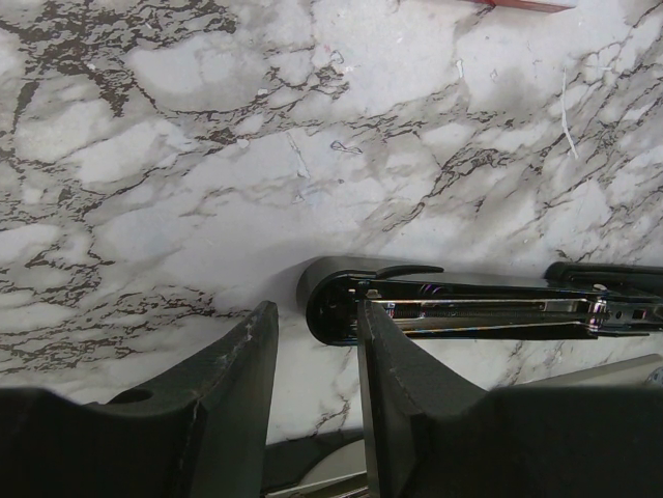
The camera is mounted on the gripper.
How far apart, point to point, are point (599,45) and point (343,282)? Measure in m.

~0.159 metres

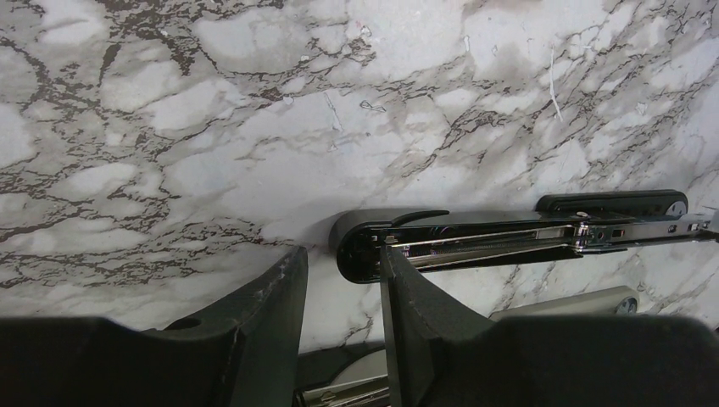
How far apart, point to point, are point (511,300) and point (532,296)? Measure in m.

~0.019 metres

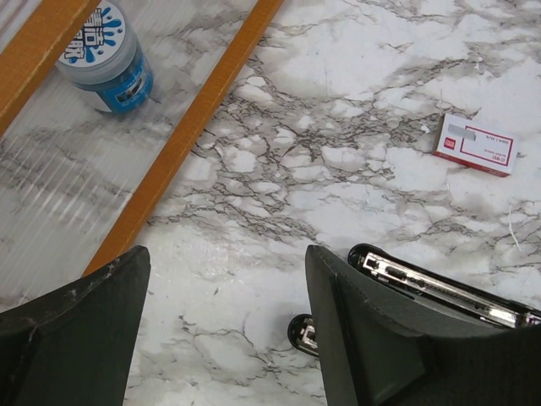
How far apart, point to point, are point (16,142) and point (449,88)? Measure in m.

~0.408 metres

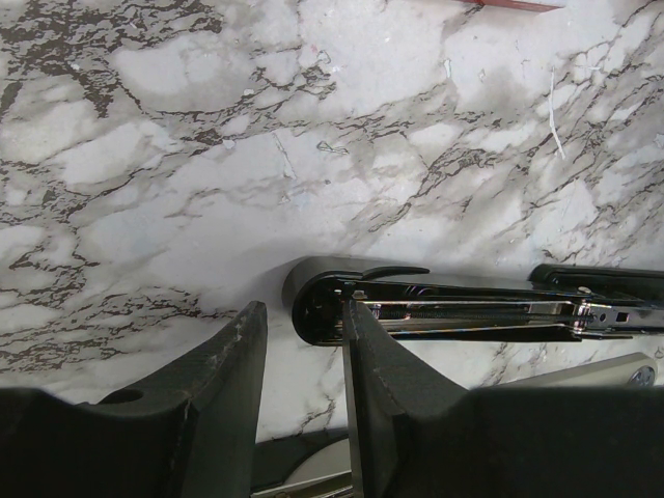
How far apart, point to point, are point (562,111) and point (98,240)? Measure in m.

~0.199 metres

